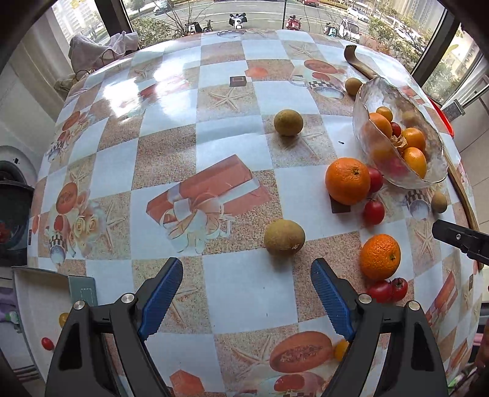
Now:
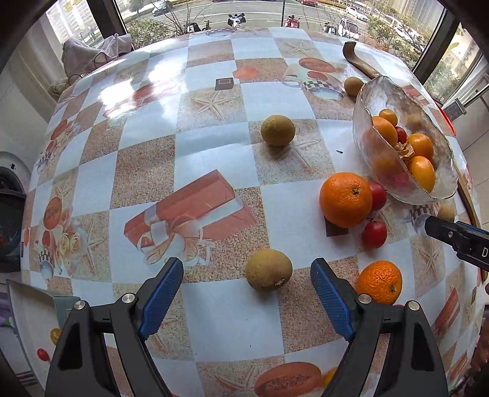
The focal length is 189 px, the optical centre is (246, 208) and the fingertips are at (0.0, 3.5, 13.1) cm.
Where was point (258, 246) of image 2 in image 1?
[274, 219]
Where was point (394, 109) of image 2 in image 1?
[390, 107]
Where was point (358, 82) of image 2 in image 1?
[357, 83]
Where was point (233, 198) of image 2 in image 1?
[251, 178]
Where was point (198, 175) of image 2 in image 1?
[218, 159]
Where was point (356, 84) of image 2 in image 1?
[356, 84]
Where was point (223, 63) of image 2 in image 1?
[235, 63]
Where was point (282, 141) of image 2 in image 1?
[292, 132]
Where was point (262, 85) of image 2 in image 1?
[272, 83]
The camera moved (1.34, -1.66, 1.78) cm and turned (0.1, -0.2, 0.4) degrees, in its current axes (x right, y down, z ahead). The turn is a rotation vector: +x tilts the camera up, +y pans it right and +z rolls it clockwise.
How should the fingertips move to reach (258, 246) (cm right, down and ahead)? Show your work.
Match in image 1: (274, 219)
Lens distortion: small
Without the rotation = (274, 219) rotated by (-0.1, 0.2, -0.4) degrees = (275, 219)
Disparity in y = 219 - 246 = -27 px
Pixels from centre = 219 - 208 = 11 px
Depth = (focal length * move down - pixels from centre * move ahead) / disparity = (189 * (-1.66) - 11 * 1.78) / (-27) = (-313.74 - 19.58) / (-27) = -333.32 / (-27) = 12.3 cm
Right of the camera = (x - centre x) * depth / focal length = (258 - 246) * 12.3 / 189 = 0.8 cm
Down from the camera = (y - centre y) * depth / focal length = (246 - 208) * 12.3 / 189 = 2.5 cm
From the fingertips = (right, down, depth) - fingertips = (0.8, 2.5, 12.3) - (0.0, 3.5, 13.1) = (0.8, -1.0, -0.8) cm
Between the fingers? maybe
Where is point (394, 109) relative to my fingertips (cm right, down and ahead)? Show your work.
Match in image 1: (390, 107)
Lens distortion: too large to triangulate
Estimated depth ~ 13.9 cm
Right of the camera ~ 16.5 cm
Down from the camera ~ -11.0 cm
From the fingertips = (right, down, depth) - fingertips = (16.5, -11.0, 13.9) - (0.0, 3.5, 13.1) = (16.5, -14.5, 0.8) cm
Between the fingers? no
